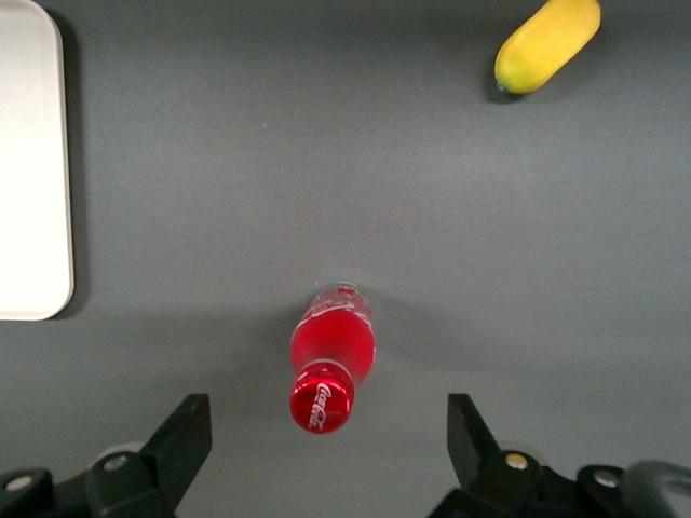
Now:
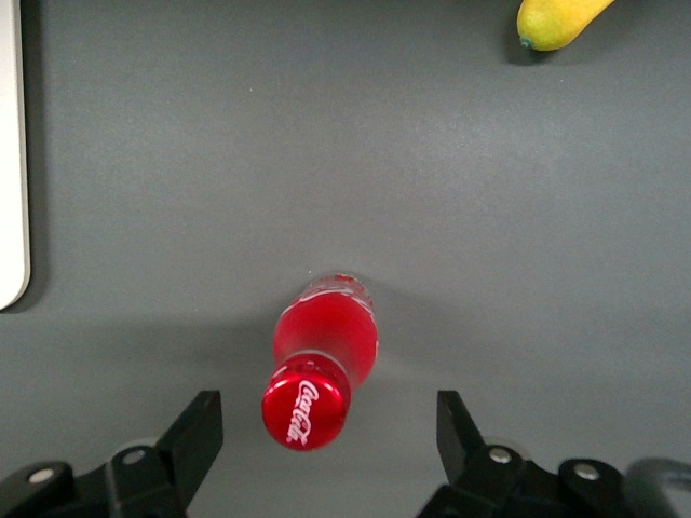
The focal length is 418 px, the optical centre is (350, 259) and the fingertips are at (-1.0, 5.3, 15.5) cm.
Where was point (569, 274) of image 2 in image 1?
[541, 284]
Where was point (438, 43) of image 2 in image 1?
[427, 85]
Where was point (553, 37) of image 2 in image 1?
[524, 84]
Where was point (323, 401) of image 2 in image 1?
[334, 398]
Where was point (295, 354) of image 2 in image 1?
[312, 362]
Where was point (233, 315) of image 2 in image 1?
[250, 320]
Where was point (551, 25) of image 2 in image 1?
[522, 75]
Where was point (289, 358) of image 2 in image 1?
[308, 366]
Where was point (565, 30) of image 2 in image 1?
[534, 79]
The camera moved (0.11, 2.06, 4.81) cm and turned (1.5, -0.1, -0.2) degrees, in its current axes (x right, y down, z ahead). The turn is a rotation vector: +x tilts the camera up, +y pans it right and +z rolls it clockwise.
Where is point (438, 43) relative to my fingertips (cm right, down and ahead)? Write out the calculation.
Match in image 1: (427, 85)
Lens distortion: small
Without the rotation = (427, 85) rotated by (-1.5, 0.1, 0.2) degrees = (428, 98)
Disparity in y = 98 - 43 = 55 px
Pixels from centre = 98 - 259 = -161 px
Depth = (focal length * move down - pixels from centre * move ahead) / disparity = (418 * 2.06 - (-161) * 4.81) / 55 = (861.08 - (-774.41)) / 55 = 1635.49 / 55 = 29.7 cm
Right of the camera ~ 6.4 cm
Down from the camera ~ -15.5 cm
From the fingertips = (right, down, depth) - fingertips = (6.4, -15.5, 29.7) - (-1.0, 5.3, 15.5) = (7.4, -20.8, 14.2) cm
Between the fingers? no
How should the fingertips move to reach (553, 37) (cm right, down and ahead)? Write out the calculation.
Match in image 1: (524, 84)
Lens distortion: small
Without the rotation = (524, 84) rotated by (-1.5, 0.1, 0.2) degrees = (524, 97)
Disparity in y = 97 - 37 = 60 px
Pixels from centre = 97 - 259 = -162 px
Depth = (focal length * move down - pixels from centre * move ahead) / disparity = (418 * 2.06 - (-162) * 4.81) / 60 = (861.08 - (-779.22)) / 60 = 1640.3 / 60 = 27.3 cm
Right of the camera ~ 13.4 cm
Down from the camera ~ -14.7 cm
From the fingertips = (right, down, depth) - fingertips = (13.4, -14.7, 27.3) - (-1.0, 5.3, 15.5) = (14.4, -20.0, 11.8) cm
Between the fingers? no
